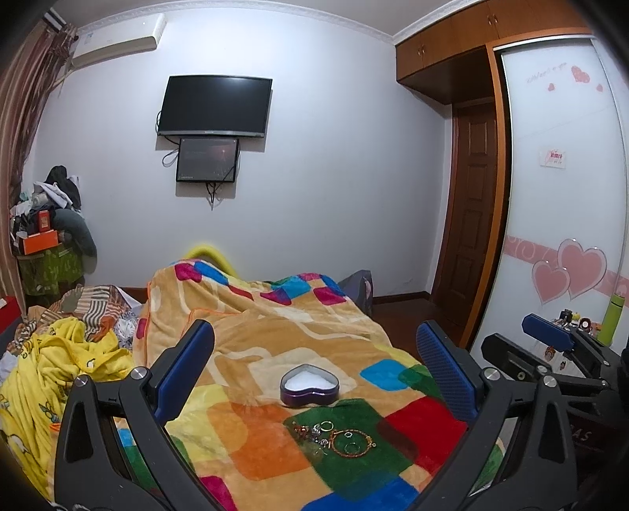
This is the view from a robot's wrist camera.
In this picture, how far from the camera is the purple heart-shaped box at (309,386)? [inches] The z-distance from the camera to the purple heart-shaped box at (309,386) is 14.7 inches.
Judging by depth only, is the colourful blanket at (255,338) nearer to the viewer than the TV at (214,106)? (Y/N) Y
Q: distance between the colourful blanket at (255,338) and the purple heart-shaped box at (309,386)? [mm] distance from the colourful blanket at (255,338) to the purple heart-shaped box at (309,386) is roughly 184 millimeters
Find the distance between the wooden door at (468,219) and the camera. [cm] The distance between the lens and the wooden door at (468,219) is 179.9 centimeters.
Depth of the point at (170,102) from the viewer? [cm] In camera coordinates, the point at (170,102) has a depth of 110.1 centimeters.
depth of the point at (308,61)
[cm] The distance between the lens and the point at (308,61) is 137.3 centimeters.
